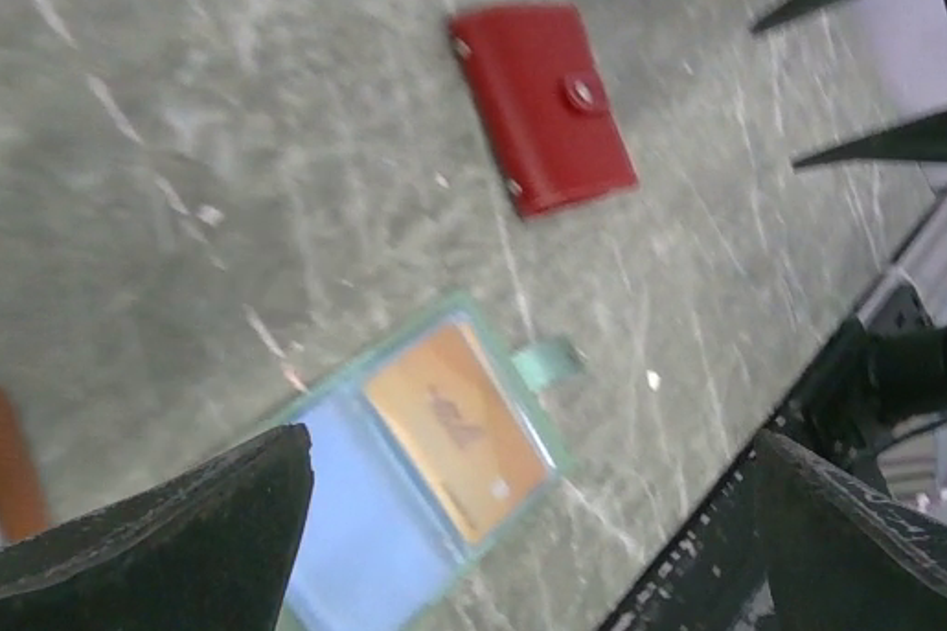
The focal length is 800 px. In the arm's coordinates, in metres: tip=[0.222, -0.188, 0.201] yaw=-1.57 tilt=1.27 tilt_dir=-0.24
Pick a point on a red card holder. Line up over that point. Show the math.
Red card holder: at (521, 43)
Spot straight below the gripper: (226, 515)
Gap right in the picture ≈ 0.102 m
Gap up in the picture ≈ 0.238 m
Picture right, in the arm's axes = (cos(yaw), sin(yaw)) = (cos(-1.57), sin(-1.57)) = (0.001, -1.000)
Picture up, in the arm's axes = (-sin(yaw), cos(yaw)) = (1.000, 0.001)
Move = gap right * picture right + gap up * picture up = 0.102 * (0.001, -1.000) + 0.238 * (1.000, 0.001) = (0.238, -0.102) m
Target = tip + move = (0.222, -0.188) + (0.238, -0.102) = (0.460, -0.290) m
Distance to move = sqrt(0.238^2 + (-0.102)^2) = 0.259 m
Lined up already (within 0.02 m)? 0.259 >= 0.02, so no
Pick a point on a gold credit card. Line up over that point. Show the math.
Gold credit card: at (434, 394)
Spot straight below the gripper: (226, 515)
Gap right in the picture ≈ 0.079 m
Gap up in the picture ≈ 0.057 m
Picture right, in the arm's axes = (cos(yaw), sin(yaw)) = (cos(-1.57), sin(-1.57)) = (0.001, -1.000)
Picture up, in the arm's axes = (-sin(yaw), cos(yaw)) = (1.000, 0.001)
Move = gap right * picture right + gap up * picture up = 0.079 * (0.001, -1.000) + 0.057 * (1.000, 0.001) = (0.057, -0.079) m
Target = tip + move = (0.222, -0.188) + (0.057, -0.079) = (0.279, -0.267) m
Distance to move = sqrt(0.057^2 + (-0.079)^2) = 0.097 m
Lined up already (within 0.02 m)? 0.097 >= 0.02, so no
